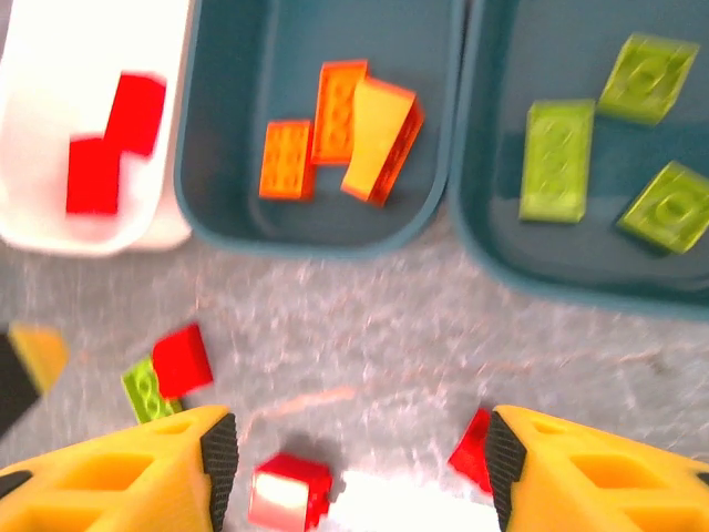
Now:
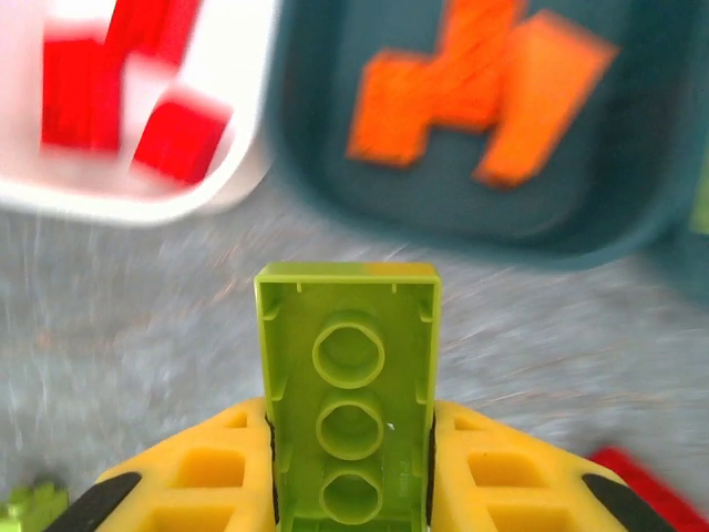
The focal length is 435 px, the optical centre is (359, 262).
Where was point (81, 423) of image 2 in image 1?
[106, 417]
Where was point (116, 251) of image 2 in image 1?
[125, 287]
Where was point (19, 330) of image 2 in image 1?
[69, 351]
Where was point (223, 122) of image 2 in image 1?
hidden
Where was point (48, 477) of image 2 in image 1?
hidden
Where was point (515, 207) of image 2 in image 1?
[389, 218]
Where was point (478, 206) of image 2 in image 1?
[361, 221]
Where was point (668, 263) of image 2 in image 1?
[516, 246]
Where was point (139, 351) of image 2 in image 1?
[141, 359]
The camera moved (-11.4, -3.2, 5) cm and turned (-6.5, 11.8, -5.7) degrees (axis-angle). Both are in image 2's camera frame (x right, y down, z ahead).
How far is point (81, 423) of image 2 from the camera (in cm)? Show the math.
Match in image 1: (106, 417)
Lens distortion: small
With the camera's turn undone = (106, 417) rotated by (6.5, -11.8, 5.7) degrees = (-35, 350)
Parallax in x = -35 − 81 = -116 px
Pixels from centre = -35 − 359 = -394 px
Depth = (focal length × move right − pixels from centre × move ahead) ÷ parallax = (435 × (-11.4) − (-394) × 5) ÷ (-116) = (-4959 − (-1970)) ÷ (-116) = -2989 ÷ (-116) = 25.8 cm
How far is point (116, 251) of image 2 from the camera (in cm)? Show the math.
Match in image 1: (125, 287)
Lens distortion: small
With the camera's turn undone = (125, 287) rotated by (6.5, -11.8, 5.7) degrees = (-7, 206)
Parallax in x = -7 − 116 = -123 px
Pixels from centre = -7 − 359 = -366 px
Depth = (focal length × move right − pixels from centre × move ahead) ÷ parallax = (435 × (-11.4) − (-366) × 5) ÷ (-123) = (-4959 − (-1830)) ÷ (-123) = -3129 ÷ (-123) = 25.4 cm
